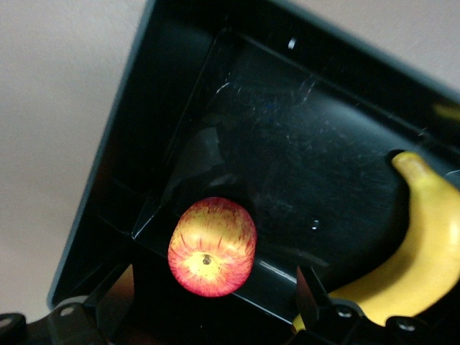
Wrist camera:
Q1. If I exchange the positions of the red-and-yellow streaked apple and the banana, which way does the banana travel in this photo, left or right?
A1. Left.

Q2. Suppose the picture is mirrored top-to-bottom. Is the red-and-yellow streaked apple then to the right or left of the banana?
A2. Left.

